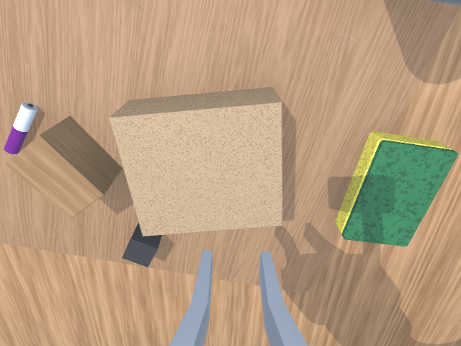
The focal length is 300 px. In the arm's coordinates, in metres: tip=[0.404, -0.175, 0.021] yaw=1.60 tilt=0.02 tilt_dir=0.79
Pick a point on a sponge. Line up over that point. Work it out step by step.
Sponge: pixel (392, 188)
Going straight down, the gripper lands at: (232, 179)
Error right in the image ~ 0.129 m
Error up in the image ~ -0.017 m
Image right, in the arm's axes = (cos(yaw), sin(yaw)) = (cos(1.60), sin(1.60)) = (-0.029, 1.000)
Image up, in the arm's axes = (-sin(yaw), cos(yaw)) = (-1.000, -0.029)
Move = error right * image right + error up * image up = 0.129 * (-0.029, 1.000) + (-0.017) * (-1.000, -0.029) = (0.013, 0.129) m
Goal = tip + move = (0.404, -0.175) + (0.013, 0.129) = (0.417, -0.046) m
Length of the move = sqrt(0.013**2 + 0.129**2) = 0.130 m
Lined up before the move (within 0.02 m)? 0.130 >= 0.02, so no
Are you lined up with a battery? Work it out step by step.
Battery: pixel (20, 127)
Going straight down, the gripper lands at: (232, 179)
Error right in the image ~ -0.160 m
Error up in the image ~ 0.021 m
Image right, in the arm's axes = (cos(yaw), sin(yaw)) = (cos(1.60), sin(1.60)) = (-0.029, 1.000)
Image up, in the arm's axes = (-sin(yaw), cos(yaw)) = (-1.000, -0.029)
Move = error right * image right + error up * image up = -0.160 * (-0.029, 1.000) + 0.021 * (-1.000, -0.029) = (-0.016, -0.161) m
Goal = tip + move = (0.404, -0.175) + (-0.016, -0.161) = (0.388, -0.336) m
Length of the move = sqrt((-0.016)**2 + (-0.161)**2) = 0.162 m
Lined up (within 0.02 m)? 0.162 >= 0.02, so no
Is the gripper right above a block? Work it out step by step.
Block: pixel (142, 247)
Going straight down, the gripper lands at: (232, 179)
Error right in the image ~ -0.076 m
Error up in the image ~ -0.082 m
Image right, in the arm's axes = (cos(yaw), sin(yaw)) = (cos(1.60), sin(1.60)) = (-0.029, 1.000)
Image up, in the arm's axes = (-sin(yaw), cos(yaw)) = (-1.000, -0.029)
Move = error right * image right + error up * image up = -0.076 * (-0.029, 1.000) + (-0.082) * (-1.000, -0.029) = (0.084, -0.074) m
Goal = tip + move = (0.404, -0.175) + (0.084, -0.074) = (0.488, -0.249) m
Length of the move = sqrt(0.084**2 + (-0.074)**2) = 0.112 m
Lined up (within 0.02 m)? 0.112 >= 0.02, so no
